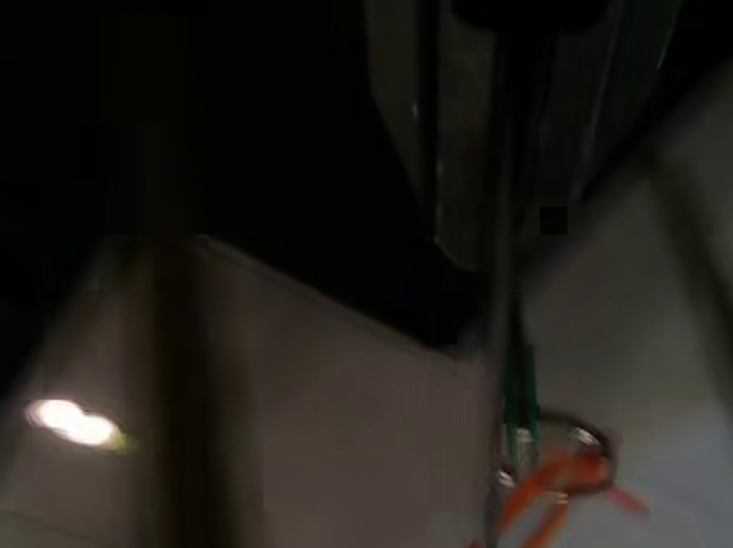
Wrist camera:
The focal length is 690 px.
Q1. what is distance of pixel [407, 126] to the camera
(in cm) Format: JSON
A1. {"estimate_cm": 8.0}

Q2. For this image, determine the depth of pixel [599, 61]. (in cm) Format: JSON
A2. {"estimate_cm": 6.9}

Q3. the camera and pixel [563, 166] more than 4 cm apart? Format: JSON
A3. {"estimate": true}

